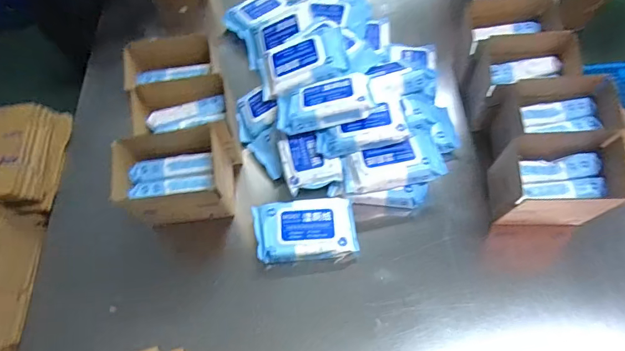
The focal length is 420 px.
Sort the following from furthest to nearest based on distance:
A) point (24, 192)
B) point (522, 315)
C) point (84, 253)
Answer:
point (24, 192), point (84, 253), point (522, 315)

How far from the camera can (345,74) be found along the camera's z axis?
0.83 m

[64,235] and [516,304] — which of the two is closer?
[516,304]

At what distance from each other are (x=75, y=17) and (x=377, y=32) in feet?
2.97

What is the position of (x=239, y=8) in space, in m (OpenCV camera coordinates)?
(-0.195, -0.452, 1.150)

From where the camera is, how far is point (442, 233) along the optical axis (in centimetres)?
76.0

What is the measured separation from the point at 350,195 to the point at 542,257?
367 millimetres

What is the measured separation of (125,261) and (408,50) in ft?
2.57

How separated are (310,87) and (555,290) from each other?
22.84 inches

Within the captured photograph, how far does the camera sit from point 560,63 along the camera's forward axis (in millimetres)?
841

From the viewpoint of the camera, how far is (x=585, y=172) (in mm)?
694

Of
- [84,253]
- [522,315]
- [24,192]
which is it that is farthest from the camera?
[24,192]

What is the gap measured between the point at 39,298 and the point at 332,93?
2.090ft

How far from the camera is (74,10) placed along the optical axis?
50.19 inches

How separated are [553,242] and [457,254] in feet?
0.61

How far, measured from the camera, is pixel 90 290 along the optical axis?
29.79 inches

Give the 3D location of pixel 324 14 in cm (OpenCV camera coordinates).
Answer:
(3.0, -39.3, 102.9)

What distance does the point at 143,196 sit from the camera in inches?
28.30

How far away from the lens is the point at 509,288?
71.1cm

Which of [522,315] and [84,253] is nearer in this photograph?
[522,315]

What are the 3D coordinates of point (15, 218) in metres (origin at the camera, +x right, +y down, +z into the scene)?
(-0.603, 0.088, 0.872)

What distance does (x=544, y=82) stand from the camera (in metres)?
0.81

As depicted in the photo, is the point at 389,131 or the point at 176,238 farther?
the point at 176,238
